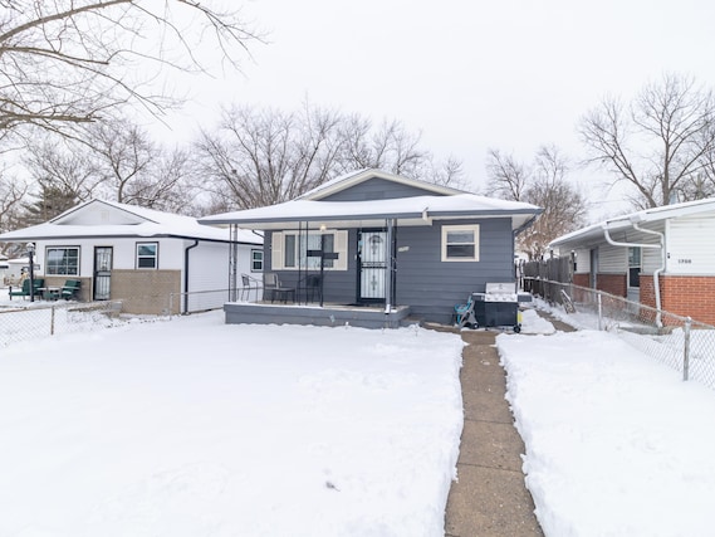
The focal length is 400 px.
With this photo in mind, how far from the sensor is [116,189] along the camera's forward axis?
1168 inches

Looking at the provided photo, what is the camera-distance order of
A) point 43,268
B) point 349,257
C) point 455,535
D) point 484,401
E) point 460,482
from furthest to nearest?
point 43,268
point 349,257
point 484,401
point 460,482
point 455,535

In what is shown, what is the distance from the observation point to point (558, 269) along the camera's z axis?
14.7 metres

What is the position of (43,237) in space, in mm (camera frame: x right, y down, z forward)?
(-10519, -1058, 13129)

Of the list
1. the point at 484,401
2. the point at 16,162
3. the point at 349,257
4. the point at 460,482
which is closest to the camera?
the point at 460,482

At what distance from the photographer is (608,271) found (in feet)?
41.7

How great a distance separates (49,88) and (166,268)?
6.31 meters

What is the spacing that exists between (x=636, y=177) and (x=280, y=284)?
28.0 meters

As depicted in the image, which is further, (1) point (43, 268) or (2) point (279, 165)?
(2) point (279, 165)

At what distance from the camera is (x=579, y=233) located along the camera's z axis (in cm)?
1219

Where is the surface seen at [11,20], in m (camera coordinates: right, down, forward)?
(-5.69, -4.08, 6.45)

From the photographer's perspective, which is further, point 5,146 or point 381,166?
point 381,166

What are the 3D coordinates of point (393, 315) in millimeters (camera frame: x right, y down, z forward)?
(790, 1007, 8638)

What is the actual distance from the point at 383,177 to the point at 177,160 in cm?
2547

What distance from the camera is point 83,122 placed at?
23.9ft

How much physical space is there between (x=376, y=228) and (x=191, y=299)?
6.85 metres

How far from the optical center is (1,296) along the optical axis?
678 inches

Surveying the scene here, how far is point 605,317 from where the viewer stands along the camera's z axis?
8421 mm

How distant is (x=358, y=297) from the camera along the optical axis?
10424 millimetres

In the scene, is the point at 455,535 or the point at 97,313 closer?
the point at 455,535

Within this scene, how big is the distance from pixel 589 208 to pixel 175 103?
115 ft

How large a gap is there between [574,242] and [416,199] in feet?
25.7

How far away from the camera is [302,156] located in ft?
99.1
